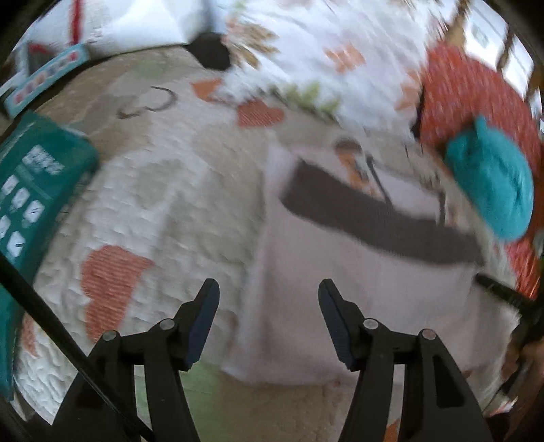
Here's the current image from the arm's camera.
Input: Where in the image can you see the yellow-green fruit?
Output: This photo doesn't show any yellow-green fruit.
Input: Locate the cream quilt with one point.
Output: (176, 190)
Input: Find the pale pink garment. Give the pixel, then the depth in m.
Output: (357, 289), 0.18 m
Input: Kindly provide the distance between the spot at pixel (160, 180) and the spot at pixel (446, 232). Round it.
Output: roughly 0.42 m
